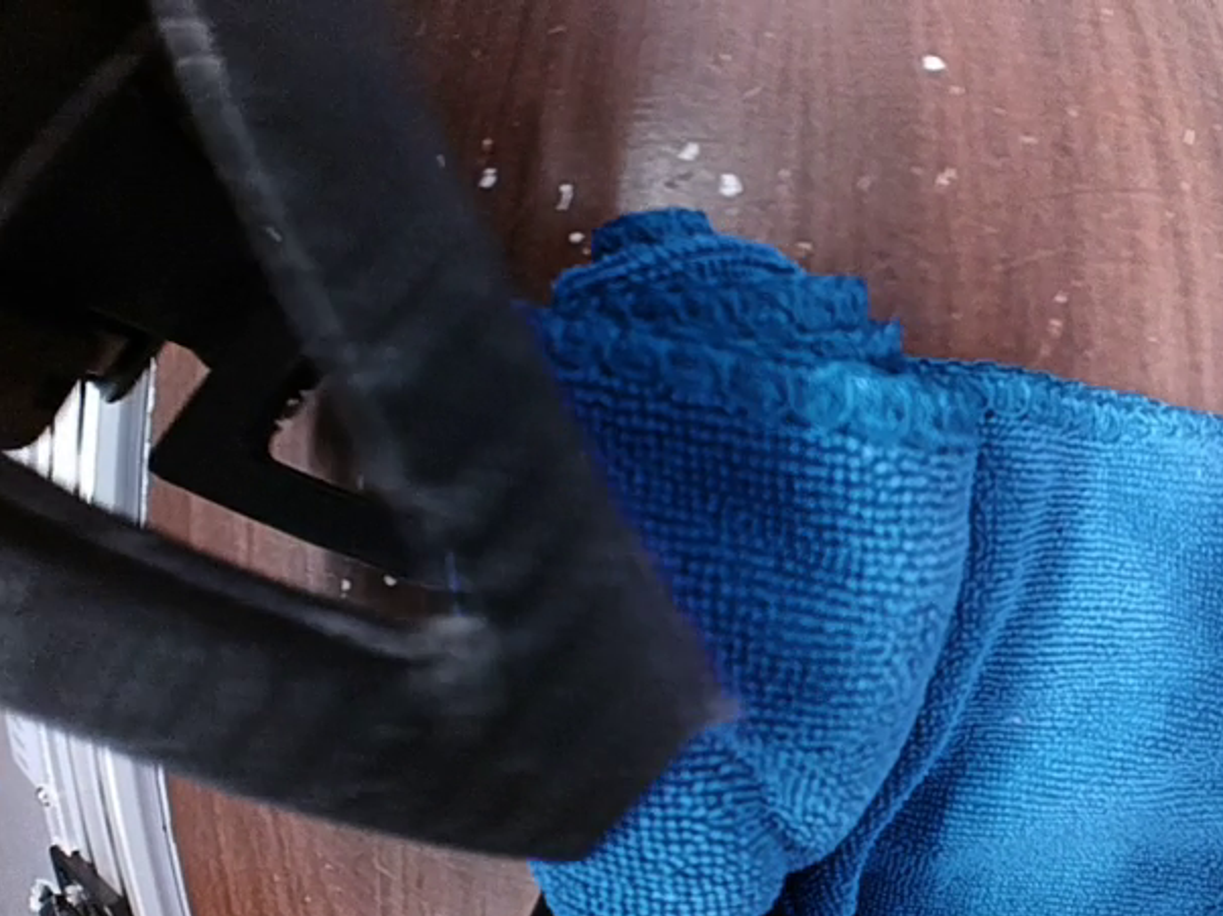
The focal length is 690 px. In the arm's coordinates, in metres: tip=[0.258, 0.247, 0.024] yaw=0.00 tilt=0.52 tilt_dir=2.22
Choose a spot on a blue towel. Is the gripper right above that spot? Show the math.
Blue towel: pixel (986, 594)
Going straight down, the gripper lands at: (697, 798)
Offset right in the image ≈ 0.044 m
Offset up in the image ≈ 0.039 m
Image right, in the arm's axes = (cos(yaw), sin(yaw)) = (cos(0.00), sin(0.00)) = (1.000, 0.000)
Image up, in the arm's axes = (-sin(yaw), cos(yaw)) = (0.000, 1.000)
Move = offset right * image right + offset up * image up = 0.044 * (1.000, 0.000) + 0.039 * (0.000, 1.000) = (0.044, 0.039) m
Goal = tip + move = (0.258, 0.247) + (0.044, 0.039) = (0.302, 0.286) m
Length of the move = sqrt(0.044^2 + 0.039^2) = 0.059 m
Lined up (within 0.02 m)? 0.059 >= 0.02, so no
